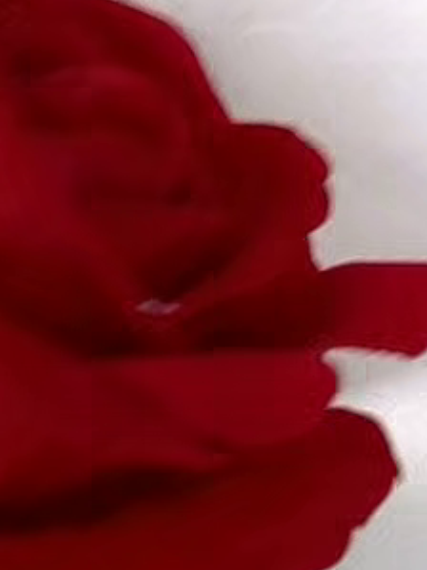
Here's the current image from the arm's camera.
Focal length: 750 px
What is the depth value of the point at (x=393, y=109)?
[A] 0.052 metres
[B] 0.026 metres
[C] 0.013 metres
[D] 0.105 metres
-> D
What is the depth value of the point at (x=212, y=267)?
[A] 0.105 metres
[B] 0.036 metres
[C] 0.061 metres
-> A
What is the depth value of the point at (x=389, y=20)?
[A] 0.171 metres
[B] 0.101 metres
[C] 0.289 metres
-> B
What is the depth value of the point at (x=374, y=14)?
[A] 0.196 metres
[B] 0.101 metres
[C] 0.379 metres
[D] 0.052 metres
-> B
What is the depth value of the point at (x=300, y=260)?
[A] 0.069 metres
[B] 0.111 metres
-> B
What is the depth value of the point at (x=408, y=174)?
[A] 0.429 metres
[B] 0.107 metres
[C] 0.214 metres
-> B
